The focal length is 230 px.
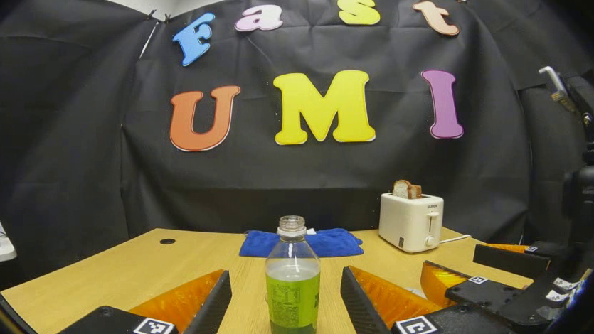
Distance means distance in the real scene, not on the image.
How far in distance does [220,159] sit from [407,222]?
600 millimetres

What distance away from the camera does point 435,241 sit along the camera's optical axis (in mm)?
458

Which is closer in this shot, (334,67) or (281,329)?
(281,329)

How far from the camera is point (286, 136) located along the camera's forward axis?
0.718m

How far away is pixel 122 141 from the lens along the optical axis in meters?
0.712

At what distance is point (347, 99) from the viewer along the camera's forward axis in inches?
27.89

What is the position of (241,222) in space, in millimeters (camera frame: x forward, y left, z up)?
(710, 184, -208)

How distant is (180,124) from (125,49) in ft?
2.002

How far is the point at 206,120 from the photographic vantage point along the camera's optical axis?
0.747 m

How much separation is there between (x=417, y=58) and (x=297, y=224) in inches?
34.37

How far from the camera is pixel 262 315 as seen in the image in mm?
264

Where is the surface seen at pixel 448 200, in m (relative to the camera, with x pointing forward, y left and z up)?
(0.676, -0.554, -0.130)

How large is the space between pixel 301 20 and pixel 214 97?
53.0 centimetres

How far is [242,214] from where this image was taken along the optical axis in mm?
708

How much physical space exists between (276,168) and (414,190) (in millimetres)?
419

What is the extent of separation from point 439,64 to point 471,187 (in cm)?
54.7

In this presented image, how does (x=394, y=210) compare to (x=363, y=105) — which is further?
(x=363, y=105)

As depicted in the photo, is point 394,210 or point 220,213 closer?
point 394,210

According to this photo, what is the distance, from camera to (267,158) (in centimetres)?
71.2

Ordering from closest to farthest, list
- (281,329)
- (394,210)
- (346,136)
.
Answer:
(281,329) < (394,210) < (346,136)

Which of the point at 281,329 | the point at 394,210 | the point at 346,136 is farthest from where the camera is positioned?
the point at 346,136

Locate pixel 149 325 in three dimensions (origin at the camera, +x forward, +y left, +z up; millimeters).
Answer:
(53, 58, -72)

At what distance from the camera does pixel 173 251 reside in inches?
19.27
